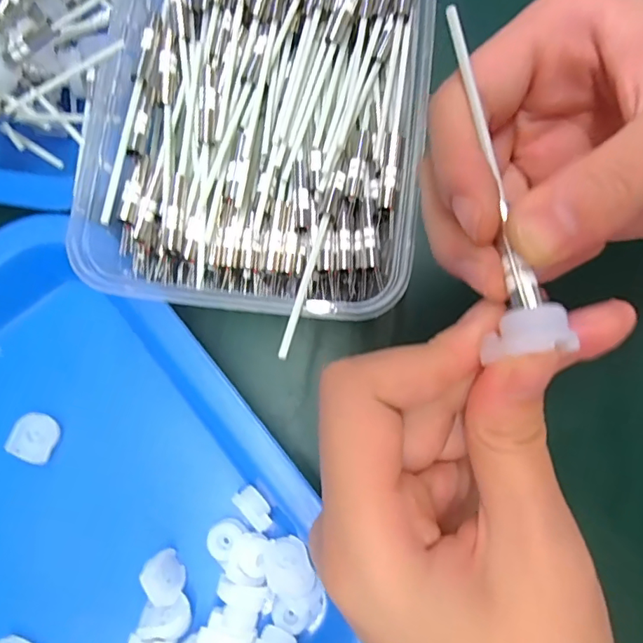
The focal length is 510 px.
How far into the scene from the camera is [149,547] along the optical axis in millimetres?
213

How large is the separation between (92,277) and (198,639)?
135 millimetres

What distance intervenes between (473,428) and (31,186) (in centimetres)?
19.5

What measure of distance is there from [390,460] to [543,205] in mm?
64

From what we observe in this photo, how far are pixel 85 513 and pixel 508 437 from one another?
0.185m

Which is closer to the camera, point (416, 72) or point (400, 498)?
point (400, 498)

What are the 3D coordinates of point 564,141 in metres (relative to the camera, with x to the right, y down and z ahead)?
(0.070, -0.051, 0.144)

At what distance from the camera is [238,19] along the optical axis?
198mm

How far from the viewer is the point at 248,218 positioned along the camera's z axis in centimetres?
19.6

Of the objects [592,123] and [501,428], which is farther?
[592,123]

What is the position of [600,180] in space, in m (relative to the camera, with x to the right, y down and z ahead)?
(0.060, -0.030, 0.108)

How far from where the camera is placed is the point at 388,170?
0.585 feet

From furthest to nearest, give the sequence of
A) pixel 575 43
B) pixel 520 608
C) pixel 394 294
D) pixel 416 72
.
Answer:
pixel 416 72
pixel 394 294
pixel 575 43
pixel 520 608

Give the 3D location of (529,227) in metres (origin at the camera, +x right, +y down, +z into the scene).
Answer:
(0.044, -0.020, 0.107)

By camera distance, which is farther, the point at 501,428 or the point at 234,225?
the point at 234,225

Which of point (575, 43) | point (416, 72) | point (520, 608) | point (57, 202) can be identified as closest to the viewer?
point (520, 608)

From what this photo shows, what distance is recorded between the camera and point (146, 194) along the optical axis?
7.55 inches

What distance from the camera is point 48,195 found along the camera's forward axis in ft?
0.681

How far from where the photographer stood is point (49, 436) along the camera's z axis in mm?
211

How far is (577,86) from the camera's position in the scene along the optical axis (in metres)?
0.134

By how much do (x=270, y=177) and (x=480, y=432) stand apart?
12.6 cm

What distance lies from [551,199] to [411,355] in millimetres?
45

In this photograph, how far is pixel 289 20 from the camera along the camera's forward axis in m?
0.202
